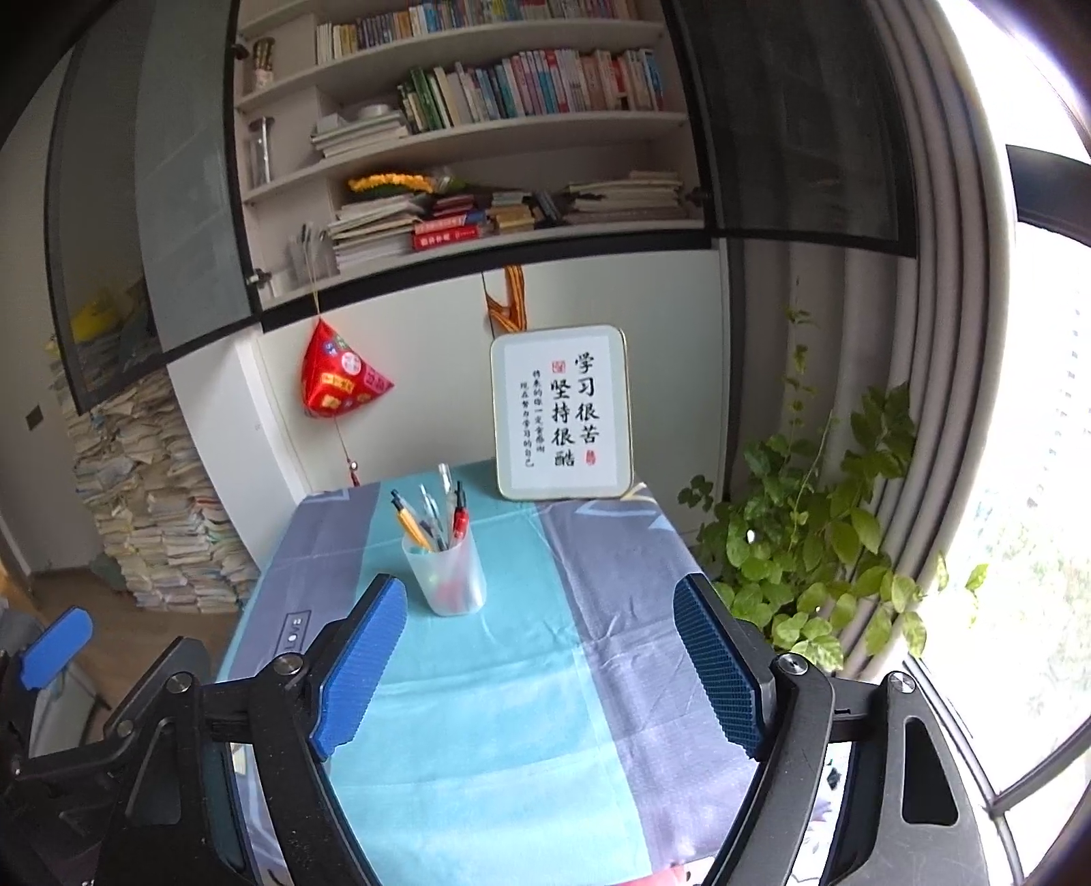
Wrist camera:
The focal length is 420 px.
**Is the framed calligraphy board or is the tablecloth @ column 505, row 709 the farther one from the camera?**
The framed calligraphy board

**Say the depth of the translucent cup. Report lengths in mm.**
395 mm

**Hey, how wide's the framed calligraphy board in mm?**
191 mm

